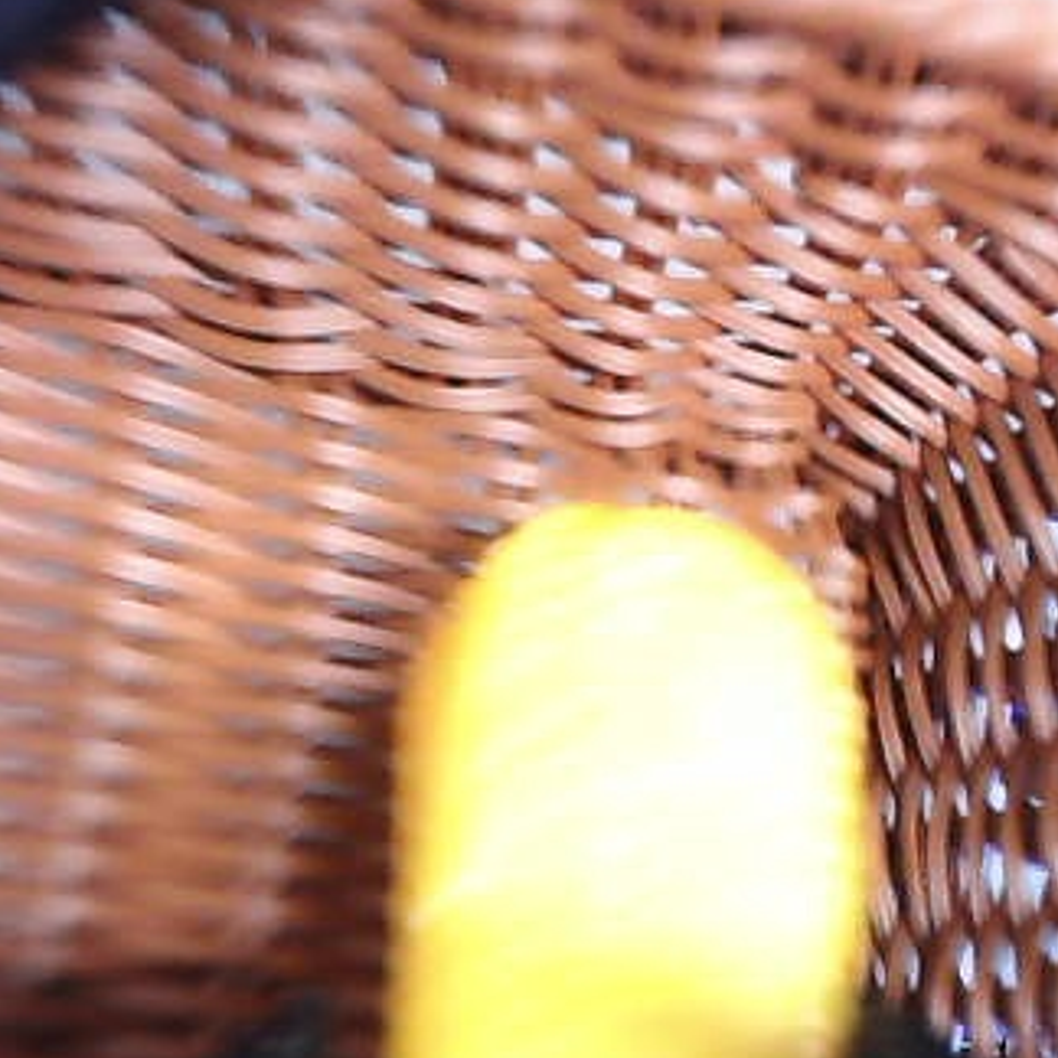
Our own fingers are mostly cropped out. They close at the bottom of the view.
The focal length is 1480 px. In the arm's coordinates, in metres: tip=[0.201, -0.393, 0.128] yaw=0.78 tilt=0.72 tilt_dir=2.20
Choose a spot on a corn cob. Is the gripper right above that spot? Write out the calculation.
Corn cob: pixel (612, 968)
Spot straight below the gripper: (588, 1040)
Gap right in the image ≈ 0.001 m
Gap up in the image ≈ 0.004 m
Image right, in the arm's axes = (cos(yaw), sin(yaw)) = (cos(0.78), sin(0.78)) = (0.711, 0.703)
Image up, in the arm's axes = (-sin(yaw), cos(yaw)) = (-0.703, 0.711)
Move = gap right × image right + gap up × image up = 0.001 × (0.711, 0.703) + 0.004 × (-0.703, 0.711) = (-0.002, 0.004) m
New position = tip + move = (0.201, -0.393) + (-0.002, 0.004) = (0.199, -0.389) m
Distance to move = √((-0.002)² + 0.004²) = 0.004 m
Lined up (within 0.02 m)? 0.004 < 0.02, so yes
